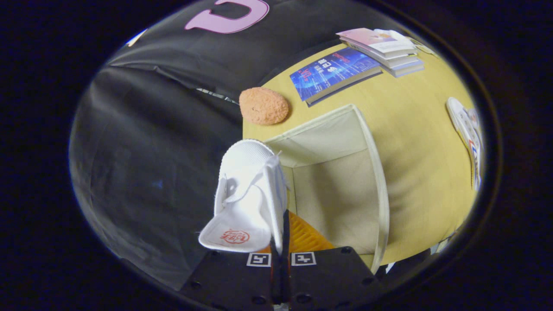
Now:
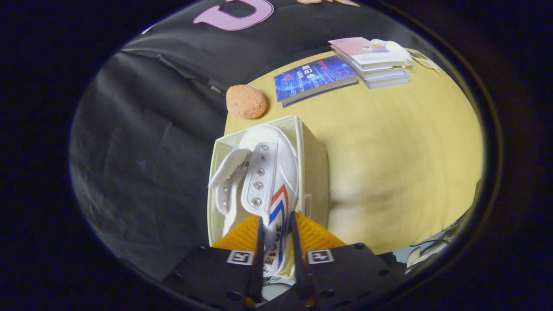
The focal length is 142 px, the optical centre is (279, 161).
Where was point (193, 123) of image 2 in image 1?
[207, 136]
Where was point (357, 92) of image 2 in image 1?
[385, 82]
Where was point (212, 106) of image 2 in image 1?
[224, 115]
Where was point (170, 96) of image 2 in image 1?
[176, 109]
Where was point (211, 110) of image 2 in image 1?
[224, 120]
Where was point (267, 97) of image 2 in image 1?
[286, 98]
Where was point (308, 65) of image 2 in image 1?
[324, 59]
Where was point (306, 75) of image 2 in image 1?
[326, 69]
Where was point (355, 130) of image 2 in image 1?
[397, 123]
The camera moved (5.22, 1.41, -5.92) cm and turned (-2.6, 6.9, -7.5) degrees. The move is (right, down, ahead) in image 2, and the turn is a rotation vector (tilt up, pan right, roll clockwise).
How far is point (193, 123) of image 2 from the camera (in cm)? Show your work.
Same point in image 1: (207, 136)
Lens distortion: too large to triangulate
Estimated depth ≈ 57.2 cm
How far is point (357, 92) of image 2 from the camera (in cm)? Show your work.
Same point in image 1: (385, 82)
Lens distortion: too large to triangulate
Estimated depth ≈ 31.2 cm
